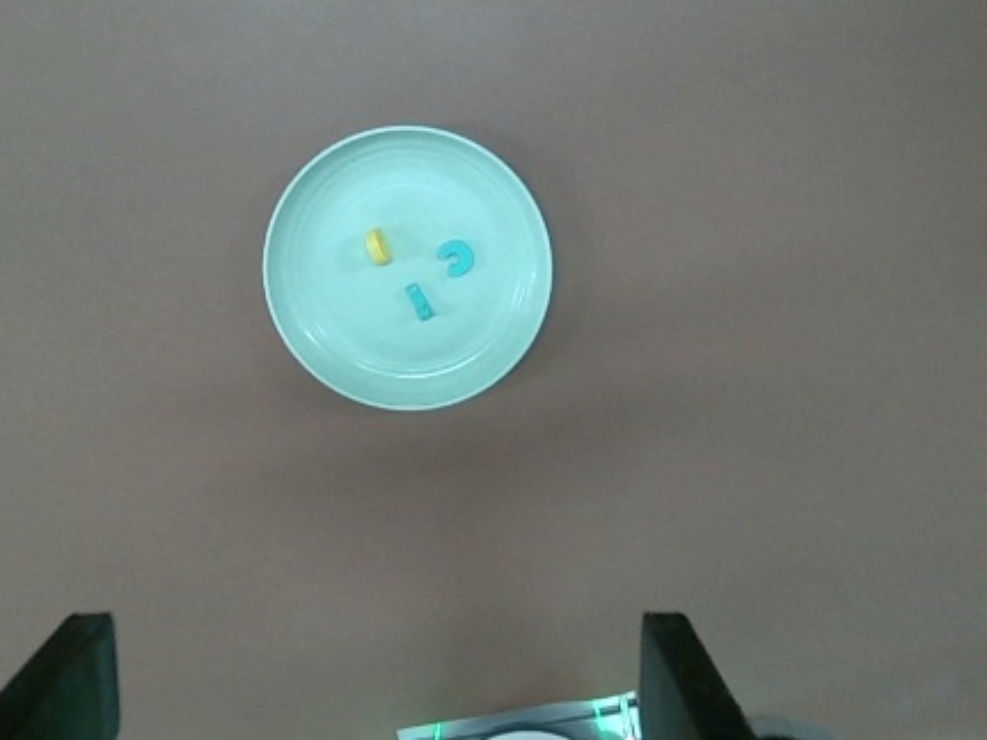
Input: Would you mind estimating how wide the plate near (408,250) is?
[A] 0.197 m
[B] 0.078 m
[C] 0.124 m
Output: A
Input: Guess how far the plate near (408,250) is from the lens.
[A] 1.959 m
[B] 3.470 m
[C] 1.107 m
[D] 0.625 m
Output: D
